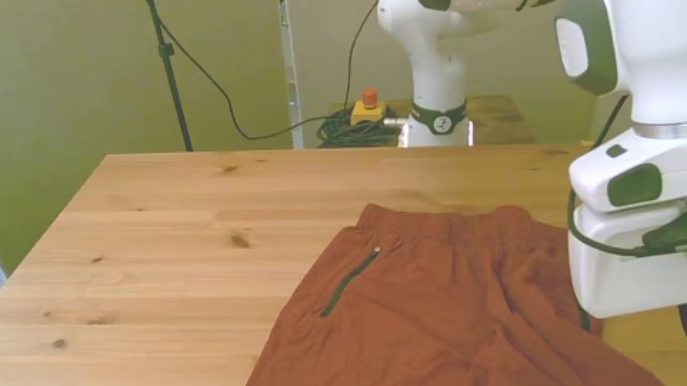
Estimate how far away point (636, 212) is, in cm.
35.0
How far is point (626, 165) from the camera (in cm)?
34.3
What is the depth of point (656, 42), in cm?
32.2
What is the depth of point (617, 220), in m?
0.35
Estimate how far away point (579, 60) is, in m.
0.40
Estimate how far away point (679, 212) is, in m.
0.35
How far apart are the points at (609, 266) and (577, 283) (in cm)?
2.3
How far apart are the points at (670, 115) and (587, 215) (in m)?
0.08
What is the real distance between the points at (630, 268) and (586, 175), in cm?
6.8
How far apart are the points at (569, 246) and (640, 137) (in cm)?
8.7
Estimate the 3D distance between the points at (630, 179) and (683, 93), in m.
0.06
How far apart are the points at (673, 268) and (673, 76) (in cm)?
12.4
